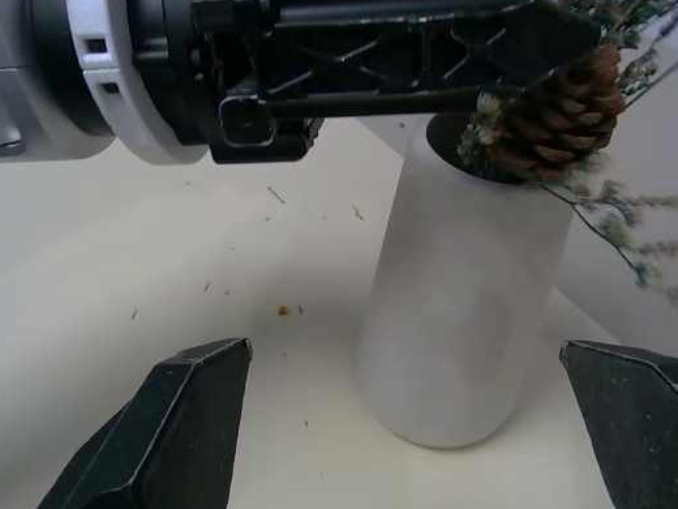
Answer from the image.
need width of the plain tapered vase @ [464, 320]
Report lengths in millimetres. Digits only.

70

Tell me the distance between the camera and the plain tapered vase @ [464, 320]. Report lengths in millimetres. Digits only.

199

